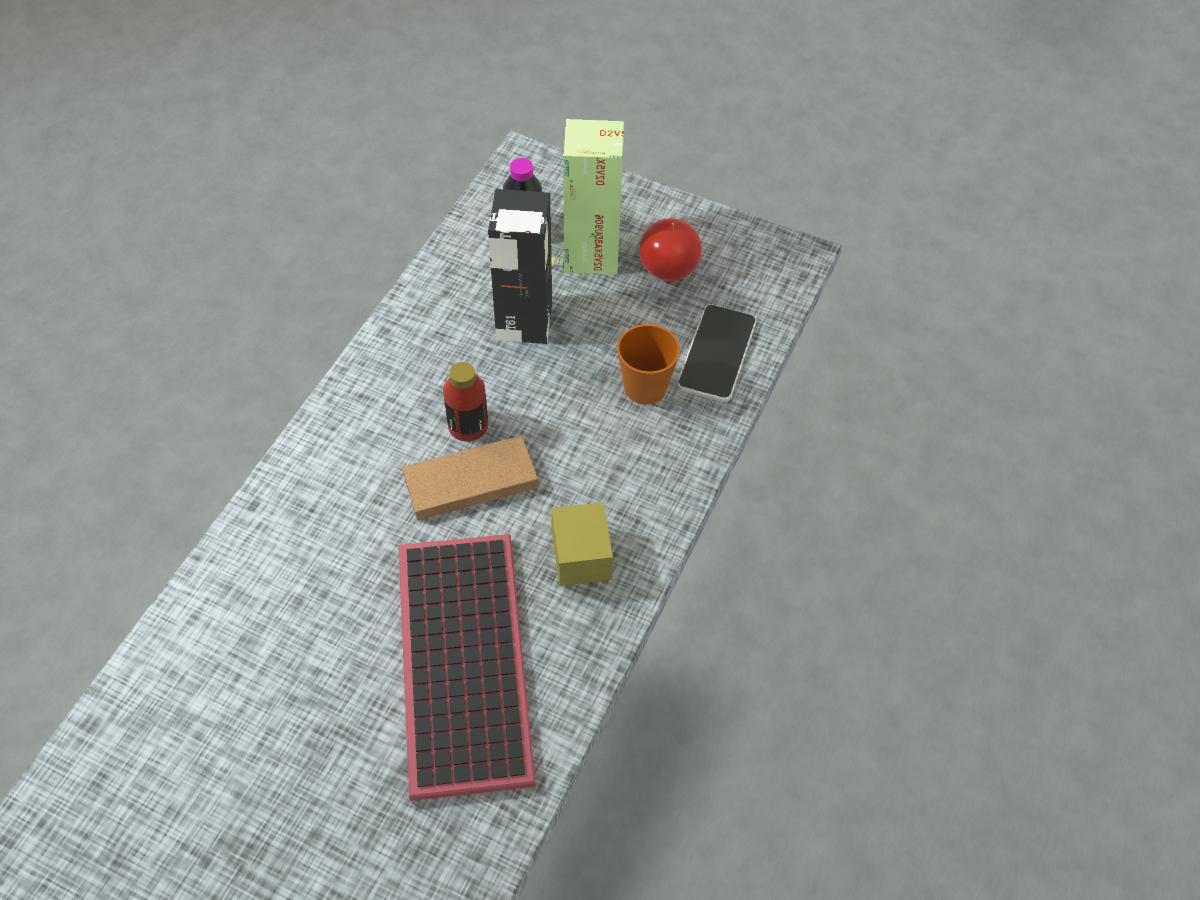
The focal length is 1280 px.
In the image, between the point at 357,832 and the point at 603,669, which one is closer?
the point at 357,832

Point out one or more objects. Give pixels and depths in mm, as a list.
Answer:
- phone [717,353]: 1659 mm
- box [521,265]: 1551 mm

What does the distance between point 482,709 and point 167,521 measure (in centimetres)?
128.5

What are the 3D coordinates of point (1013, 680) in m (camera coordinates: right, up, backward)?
(0.737, -0.411, -2.287)

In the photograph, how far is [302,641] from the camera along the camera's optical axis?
1427mm

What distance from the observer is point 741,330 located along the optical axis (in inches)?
66.19

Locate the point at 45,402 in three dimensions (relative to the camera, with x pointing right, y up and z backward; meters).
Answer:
(-1.119, 0.096, -2.590)

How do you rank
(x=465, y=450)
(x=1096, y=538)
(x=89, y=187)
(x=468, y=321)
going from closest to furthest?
(x=465, y=450), (x=468, y=321), (x=1096, y=538), (x=89, y=187)

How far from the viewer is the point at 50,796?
4.341 feet

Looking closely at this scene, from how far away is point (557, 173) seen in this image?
6.072ft

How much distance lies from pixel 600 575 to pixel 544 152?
713 millimetres

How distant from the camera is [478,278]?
173.4 centimetres

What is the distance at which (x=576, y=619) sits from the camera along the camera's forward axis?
4.753 feet

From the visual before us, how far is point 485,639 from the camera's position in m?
1.41

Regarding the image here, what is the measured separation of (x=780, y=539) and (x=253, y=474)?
1181mm

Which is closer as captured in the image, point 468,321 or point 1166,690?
point 468,321

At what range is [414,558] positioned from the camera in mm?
1470

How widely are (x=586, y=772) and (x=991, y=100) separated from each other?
6.496 ft
